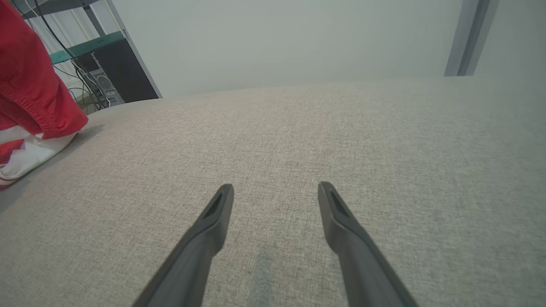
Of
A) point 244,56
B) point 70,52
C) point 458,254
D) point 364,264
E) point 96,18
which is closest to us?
point 364,264

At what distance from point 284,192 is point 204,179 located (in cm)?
7.9

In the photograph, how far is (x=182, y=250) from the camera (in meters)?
0.069

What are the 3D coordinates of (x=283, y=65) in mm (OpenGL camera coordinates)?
(31, 318, -629)

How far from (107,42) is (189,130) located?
4.221 feet

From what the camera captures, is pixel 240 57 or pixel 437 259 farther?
pixel 240 57

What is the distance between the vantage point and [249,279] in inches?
4.88

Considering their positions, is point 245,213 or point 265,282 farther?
point 245,213

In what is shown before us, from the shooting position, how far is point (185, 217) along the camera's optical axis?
16.7 cm

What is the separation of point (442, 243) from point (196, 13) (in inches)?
29.83

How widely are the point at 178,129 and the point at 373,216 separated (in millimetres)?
266

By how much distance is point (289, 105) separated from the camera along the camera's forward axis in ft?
0.922

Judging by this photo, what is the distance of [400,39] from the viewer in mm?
505

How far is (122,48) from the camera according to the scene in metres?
1.156

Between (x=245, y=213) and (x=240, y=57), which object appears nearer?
(x=245, y=213)

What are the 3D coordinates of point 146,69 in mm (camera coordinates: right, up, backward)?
(-474, 381, -777)

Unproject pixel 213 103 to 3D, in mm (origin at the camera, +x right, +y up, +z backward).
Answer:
(-99, 113, -351)

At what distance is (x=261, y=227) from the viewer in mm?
147

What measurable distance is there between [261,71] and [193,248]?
68.1 cm

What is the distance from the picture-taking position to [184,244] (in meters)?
0.071

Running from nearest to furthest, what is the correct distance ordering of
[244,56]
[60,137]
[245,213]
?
[245,213], [60,137], [244,56]

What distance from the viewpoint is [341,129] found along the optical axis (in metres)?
0.214

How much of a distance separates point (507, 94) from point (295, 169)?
0.259 m
